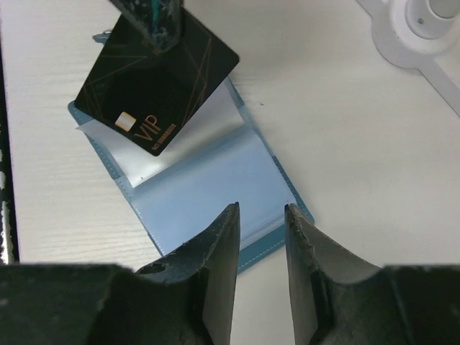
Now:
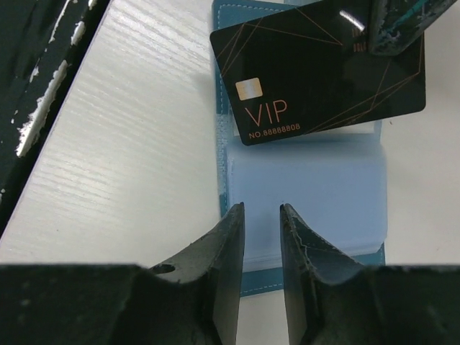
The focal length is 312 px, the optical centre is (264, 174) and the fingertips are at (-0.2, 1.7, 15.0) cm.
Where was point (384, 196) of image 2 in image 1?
[276, 169]
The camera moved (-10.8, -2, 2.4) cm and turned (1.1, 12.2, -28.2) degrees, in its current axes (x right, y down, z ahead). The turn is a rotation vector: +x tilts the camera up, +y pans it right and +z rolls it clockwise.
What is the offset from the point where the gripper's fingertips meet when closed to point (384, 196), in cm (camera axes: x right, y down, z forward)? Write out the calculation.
Match in image 1: (276, 169)
Lens distortion: small
Without the rotation = (276, 169) rotated by (-1.1, -12.2, 28.2) degrees = (211, 165)
Disparity in x = 211 - 384 = -173 px
Pixels from centre = 211 - 264 = -53 px
Depth = (focal length · move right - pixels from centre · move ahead) / disparity = (312 · (-10.8) - (-53) · 2.4) / (-173) = (-3369.6 - (-127.2)) / (-173) = -3242.4 / (-173) = 18.7 cm
Right of the camera = (x - centre x) · depth / focal length = (384 - 264) · 18.7 / 312 = 7.2 cm
Down from the camera = (y - centre y) · depth / focal length = (196 - 174) · 18.7 / 312 = 1.3 cm
Offset = (right, down, depth) - fingertips = (7.2, 1.3, 18.7) - (-0.2, 1.7, 15.0) = (7.4, -0.4, 3.7) cm
Between the fingers? no
